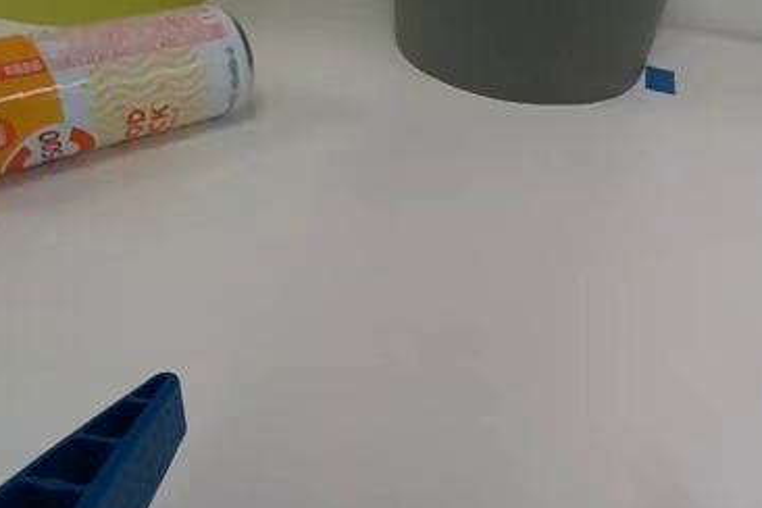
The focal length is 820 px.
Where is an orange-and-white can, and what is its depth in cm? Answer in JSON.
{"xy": [42, 96], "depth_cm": 31.1}
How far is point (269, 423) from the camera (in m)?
0.241
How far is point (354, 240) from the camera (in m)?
0.325
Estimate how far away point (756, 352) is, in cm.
30.0
